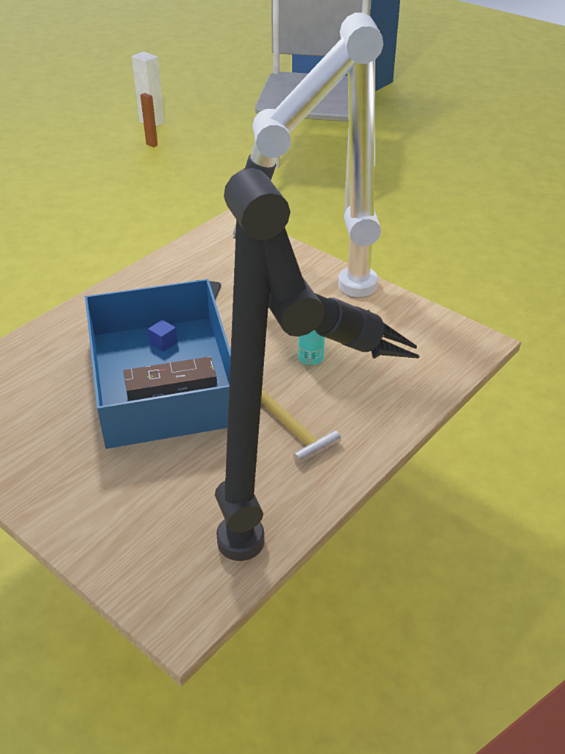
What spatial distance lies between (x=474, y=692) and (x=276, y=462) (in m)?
0.790

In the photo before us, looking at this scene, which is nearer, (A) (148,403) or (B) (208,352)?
(A) (148,403)

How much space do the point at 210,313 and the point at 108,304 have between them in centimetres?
25.0

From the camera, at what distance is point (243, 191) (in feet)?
3.521

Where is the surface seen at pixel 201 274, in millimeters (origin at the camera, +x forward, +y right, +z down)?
(2240, -220, -281)

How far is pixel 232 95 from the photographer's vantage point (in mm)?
4623

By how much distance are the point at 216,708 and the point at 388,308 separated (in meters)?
1.071

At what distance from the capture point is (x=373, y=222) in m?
2.019

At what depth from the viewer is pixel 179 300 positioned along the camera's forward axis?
2.029 m

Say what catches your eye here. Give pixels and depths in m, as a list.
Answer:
- box [170, 378]: 1.805 m

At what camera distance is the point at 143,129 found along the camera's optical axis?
14.097 ft

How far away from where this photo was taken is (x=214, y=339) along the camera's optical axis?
79.72 inches

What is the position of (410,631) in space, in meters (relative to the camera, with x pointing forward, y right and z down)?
(2.096, 0.326, 0.650)

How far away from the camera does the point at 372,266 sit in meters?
3.339

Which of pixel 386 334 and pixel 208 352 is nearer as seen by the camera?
pixel 386 334

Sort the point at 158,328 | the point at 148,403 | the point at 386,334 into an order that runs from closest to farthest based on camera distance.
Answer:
the point at 386,334
the point at 148,403
the point at 158,328

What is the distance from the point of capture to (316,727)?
6.262 ft

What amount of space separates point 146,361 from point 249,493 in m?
0.629
